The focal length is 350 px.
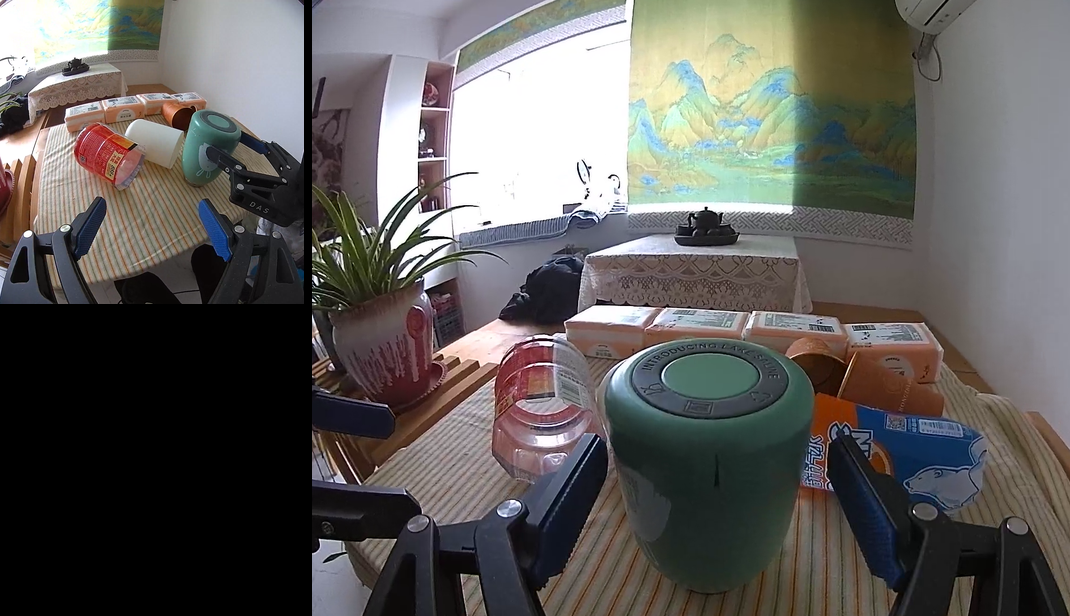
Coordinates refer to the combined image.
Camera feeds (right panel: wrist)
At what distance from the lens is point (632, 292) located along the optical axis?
1.167 metres

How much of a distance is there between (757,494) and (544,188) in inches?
120.55

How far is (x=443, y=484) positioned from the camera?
0.656ft

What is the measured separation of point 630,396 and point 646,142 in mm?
1819

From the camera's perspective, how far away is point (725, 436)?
0.093 meters

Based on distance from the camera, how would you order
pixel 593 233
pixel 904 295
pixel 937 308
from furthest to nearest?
pixel 593 233, pixel 904 295, pixel 937 308

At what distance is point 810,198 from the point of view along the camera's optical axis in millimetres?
1571

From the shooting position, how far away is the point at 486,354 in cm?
116.6

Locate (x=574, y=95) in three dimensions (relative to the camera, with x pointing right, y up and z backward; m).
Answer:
(-0.973, 1.754, -2.359)

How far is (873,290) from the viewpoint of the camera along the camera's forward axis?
161.9 centimetres

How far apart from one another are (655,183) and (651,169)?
0.082 metres

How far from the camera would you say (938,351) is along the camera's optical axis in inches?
11.98

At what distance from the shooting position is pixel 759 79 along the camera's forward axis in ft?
4.701

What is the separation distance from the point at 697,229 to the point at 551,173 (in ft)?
6.482

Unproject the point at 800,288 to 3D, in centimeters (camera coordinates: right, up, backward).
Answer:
(32.4, 6.1, -100.4)

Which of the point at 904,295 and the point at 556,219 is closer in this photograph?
the point at 904,295

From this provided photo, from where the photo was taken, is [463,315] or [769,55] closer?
[769,55]
